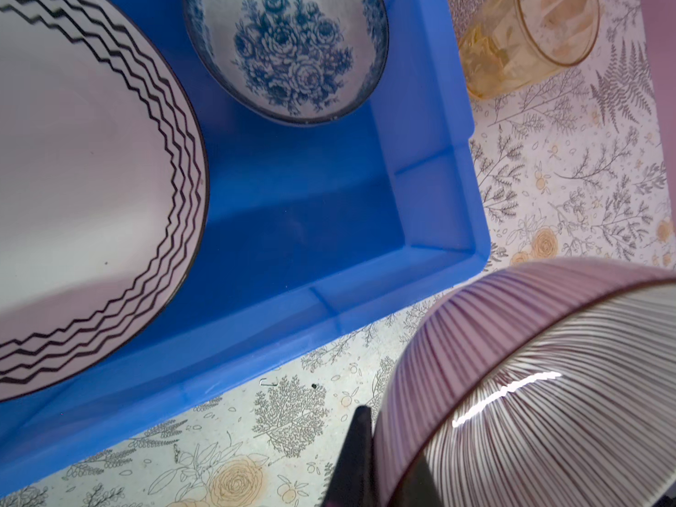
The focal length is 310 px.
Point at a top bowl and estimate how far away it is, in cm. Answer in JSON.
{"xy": [287, 24], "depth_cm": 21.9}
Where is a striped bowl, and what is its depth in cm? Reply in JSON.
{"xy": [567, 374], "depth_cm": 11.7}
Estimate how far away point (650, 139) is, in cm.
41.0
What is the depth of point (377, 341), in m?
0.277
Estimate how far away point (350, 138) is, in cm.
25.5
